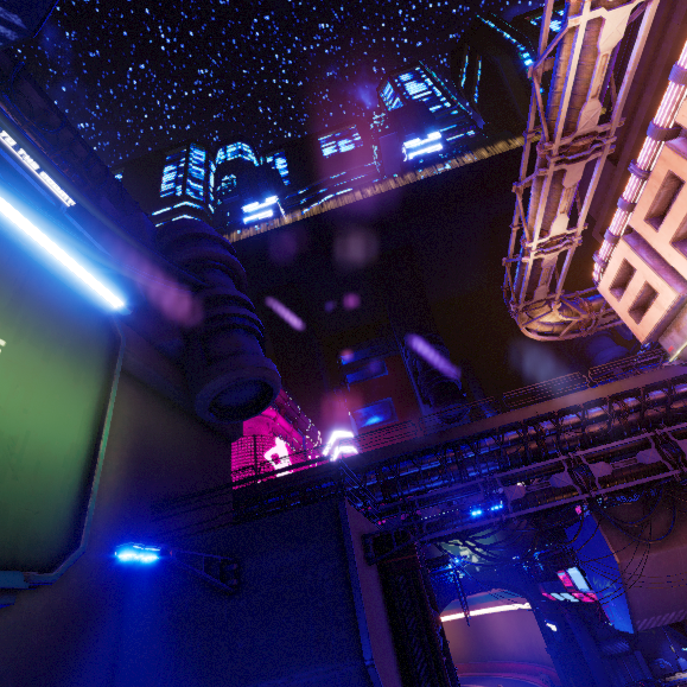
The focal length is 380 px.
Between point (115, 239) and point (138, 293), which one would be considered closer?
point (138, 293)

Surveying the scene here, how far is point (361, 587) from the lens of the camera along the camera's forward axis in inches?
287

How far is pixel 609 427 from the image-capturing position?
74.1 feet

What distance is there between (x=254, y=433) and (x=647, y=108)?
130 ft

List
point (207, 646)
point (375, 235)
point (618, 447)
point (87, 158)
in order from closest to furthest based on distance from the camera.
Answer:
1. point (207, 646)
2. point (618, 447)
3. point (87, 158)
4. point (375, 235)

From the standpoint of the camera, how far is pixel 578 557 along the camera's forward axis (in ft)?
92.5

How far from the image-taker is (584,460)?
2208 centimetres

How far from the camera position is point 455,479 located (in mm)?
23840

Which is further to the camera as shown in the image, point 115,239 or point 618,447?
point 618,447

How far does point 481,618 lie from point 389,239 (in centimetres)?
7089

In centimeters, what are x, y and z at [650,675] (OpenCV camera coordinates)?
(3148, 3392, 3953)

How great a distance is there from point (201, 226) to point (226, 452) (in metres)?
9.06

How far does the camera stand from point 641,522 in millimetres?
20478

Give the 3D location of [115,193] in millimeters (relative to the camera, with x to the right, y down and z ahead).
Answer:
(-21103, -13929, 35069)

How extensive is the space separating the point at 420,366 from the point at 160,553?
61.3 metres

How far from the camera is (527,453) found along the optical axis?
75.8 ft

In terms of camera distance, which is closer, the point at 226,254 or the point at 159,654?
the point at 159,654

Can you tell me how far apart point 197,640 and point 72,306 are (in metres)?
7.21

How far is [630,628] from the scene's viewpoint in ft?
75.5

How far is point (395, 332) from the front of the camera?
76.6 m

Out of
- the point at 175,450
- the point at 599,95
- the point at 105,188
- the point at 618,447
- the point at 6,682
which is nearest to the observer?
the point at 6,682

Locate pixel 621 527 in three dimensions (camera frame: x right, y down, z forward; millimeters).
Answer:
(15089, 9944, 20738)

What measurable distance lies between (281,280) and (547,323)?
59.1 m
